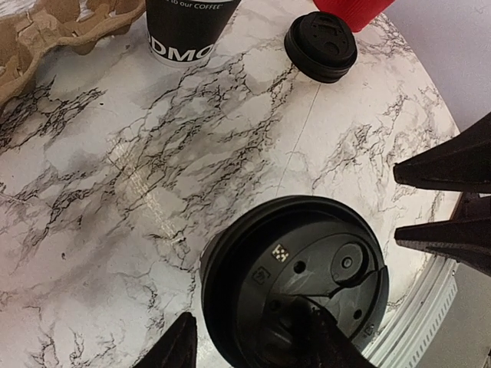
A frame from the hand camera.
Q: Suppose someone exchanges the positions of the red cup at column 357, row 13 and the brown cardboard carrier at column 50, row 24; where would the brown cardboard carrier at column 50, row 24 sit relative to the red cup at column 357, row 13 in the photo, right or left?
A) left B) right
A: B
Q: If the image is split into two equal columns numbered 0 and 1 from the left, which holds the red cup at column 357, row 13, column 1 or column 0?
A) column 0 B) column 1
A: B
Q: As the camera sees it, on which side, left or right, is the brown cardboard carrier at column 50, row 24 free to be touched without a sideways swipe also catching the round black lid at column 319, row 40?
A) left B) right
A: A
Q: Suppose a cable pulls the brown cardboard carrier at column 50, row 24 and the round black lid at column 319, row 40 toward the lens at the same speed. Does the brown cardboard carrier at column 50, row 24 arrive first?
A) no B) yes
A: B
